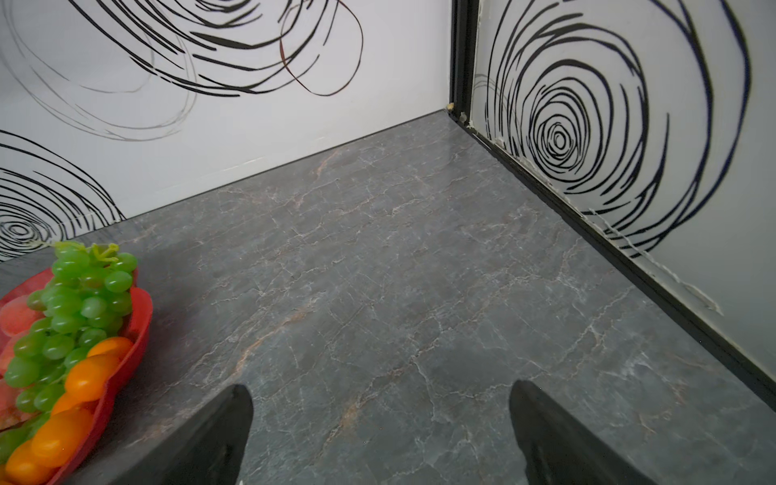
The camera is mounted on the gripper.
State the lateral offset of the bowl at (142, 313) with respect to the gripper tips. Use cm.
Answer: 22.1cm to the left
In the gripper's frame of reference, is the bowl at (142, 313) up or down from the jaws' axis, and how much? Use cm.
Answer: 7.9cm down
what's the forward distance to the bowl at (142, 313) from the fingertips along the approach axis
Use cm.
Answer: 13.2cm
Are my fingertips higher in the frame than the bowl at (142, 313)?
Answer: no
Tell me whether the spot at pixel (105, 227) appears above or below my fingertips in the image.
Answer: above
